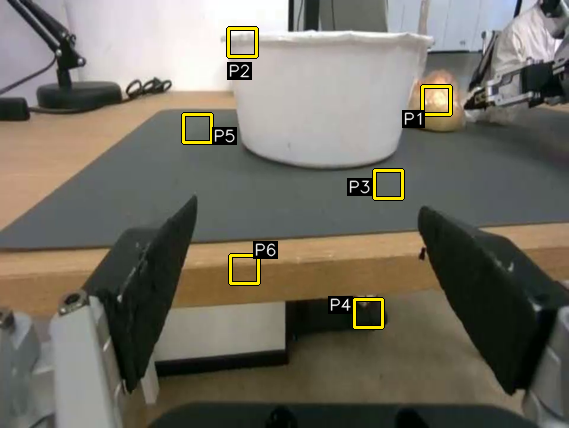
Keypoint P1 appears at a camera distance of 0.419 m.
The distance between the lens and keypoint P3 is 0.275 m.
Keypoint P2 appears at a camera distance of 0.263 m.
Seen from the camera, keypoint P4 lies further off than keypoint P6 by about 1.066 m.
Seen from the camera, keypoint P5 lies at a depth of 0.425 m.
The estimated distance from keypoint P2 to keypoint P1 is 0.304 m.
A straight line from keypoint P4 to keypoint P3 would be 1.063 m long.
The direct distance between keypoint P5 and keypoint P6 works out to 0.293 m.
